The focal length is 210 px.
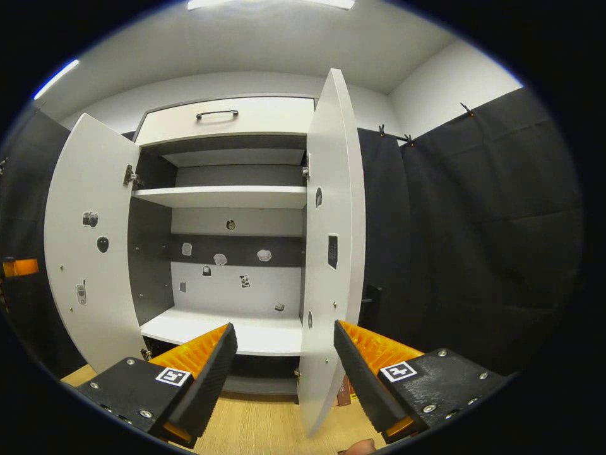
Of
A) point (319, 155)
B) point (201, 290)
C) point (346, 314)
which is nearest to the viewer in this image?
point (346, 314)

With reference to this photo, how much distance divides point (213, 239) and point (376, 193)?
107.0cm

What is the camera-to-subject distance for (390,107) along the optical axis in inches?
71.13

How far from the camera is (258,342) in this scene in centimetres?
52.8

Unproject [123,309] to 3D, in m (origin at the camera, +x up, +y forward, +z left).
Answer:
(-0.285, 0.385, 0.540)

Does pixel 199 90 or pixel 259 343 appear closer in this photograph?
pixel 259 343

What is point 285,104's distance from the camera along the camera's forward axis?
523mm

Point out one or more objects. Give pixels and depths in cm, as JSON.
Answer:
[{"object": "cabinet floor", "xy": [266, 333], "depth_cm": 59.1}, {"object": "white shoe cabinet", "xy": [230, 116], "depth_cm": 49.5}]

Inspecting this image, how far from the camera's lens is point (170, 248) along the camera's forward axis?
74.6 cm

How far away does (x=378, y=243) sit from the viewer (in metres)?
1.248

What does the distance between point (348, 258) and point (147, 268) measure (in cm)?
72.6

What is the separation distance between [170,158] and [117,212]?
1.200ft

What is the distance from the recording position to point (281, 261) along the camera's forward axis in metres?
0.807

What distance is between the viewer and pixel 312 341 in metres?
0.369

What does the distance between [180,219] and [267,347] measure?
2.237 feet

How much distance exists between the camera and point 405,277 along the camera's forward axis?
1.225 metres

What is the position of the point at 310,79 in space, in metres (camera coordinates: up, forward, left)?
(1.830, 1.652, -0.149)

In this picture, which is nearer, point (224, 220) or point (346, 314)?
point (346, 314)
